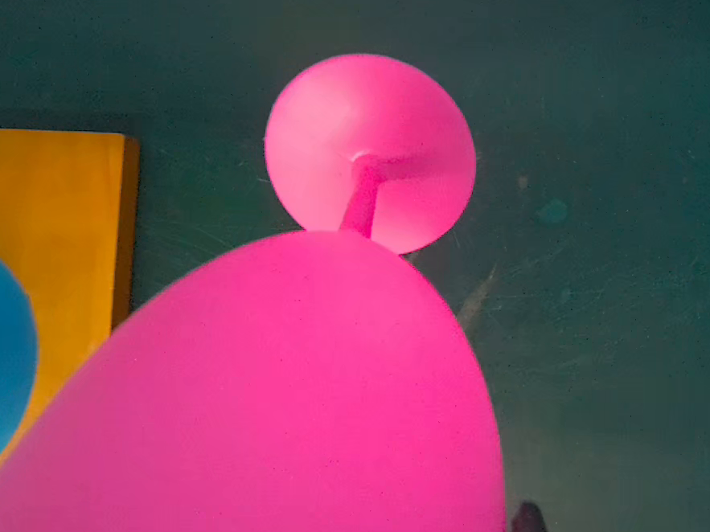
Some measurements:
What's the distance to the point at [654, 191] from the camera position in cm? 33.7 centimeters.
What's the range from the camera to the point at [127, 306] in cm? 39.4 centimeters.
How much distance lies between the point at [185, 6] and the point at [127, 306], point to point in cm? 18.7 centimeters.
